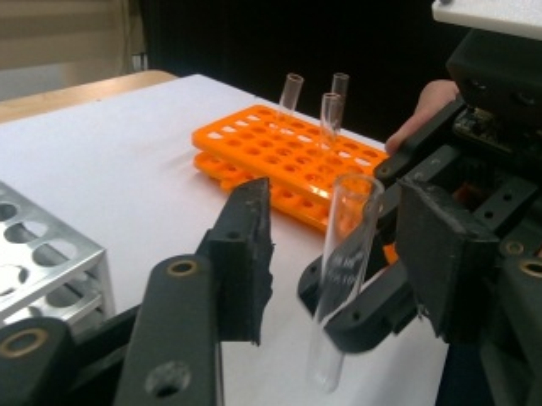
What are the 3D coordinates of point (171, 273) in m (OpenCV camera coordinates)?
(-0.019, 0.014, 0.073)

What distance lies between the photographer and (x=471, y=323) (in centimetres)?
7.6

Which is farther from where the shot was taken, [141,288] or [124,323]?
[141,288]

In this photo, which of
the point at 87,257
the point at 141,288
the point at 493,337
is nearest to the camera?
the point at 493,337

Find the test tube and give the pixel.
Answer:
(346, 254)

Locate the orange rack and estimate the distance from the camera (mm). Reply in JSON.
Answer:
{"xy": [278, 156], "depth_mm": 352}

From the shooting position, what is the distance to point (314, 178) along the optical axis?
0.334 m

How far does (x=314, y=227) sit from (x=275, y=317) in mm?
110

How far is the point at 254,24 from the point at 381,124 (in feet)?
1.872

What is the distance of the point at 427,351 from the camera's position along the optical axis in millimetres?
253

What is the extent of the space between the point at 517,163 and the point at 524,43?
50 mm

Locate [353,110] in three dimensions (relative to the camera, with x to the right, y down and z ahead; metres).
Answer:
(0.262, -0.292, 1.148)

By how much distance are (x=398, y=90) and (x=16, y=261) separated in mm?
1043

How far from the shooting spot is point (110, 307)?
21.9cm

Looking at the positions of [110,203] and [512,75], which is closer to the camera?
[512,75]

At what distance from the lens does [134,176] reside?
37.9cm

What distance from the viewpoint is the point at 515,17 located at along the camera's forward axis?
11.4 cm

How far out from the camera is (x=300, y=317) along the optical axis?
264mm

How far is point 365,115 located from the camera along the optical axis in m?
1.127
